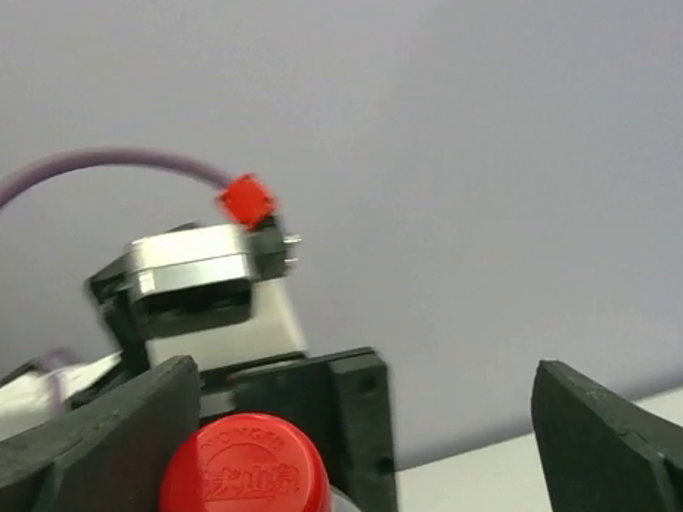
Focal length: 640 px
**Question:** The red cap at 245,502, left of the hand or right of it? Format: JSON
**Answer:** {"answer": "left"}

